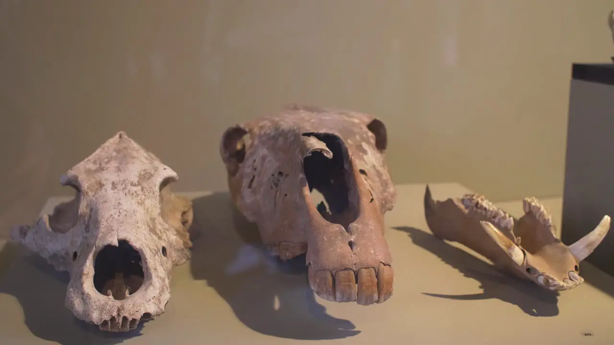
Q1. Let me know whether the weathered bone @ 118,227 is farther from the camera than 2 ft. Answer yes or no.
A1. Yes

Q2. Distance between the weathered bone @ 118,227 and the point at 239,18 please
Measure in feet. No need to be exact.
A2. 2

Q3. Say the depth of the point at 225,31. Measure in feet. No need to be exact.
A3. 5

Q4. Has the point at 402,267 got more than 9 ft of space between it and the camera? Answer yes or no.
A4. No

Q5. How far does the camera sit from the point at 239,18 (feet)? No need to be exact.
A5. 5

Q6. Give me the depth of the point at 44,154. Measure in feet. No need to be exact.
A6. 5

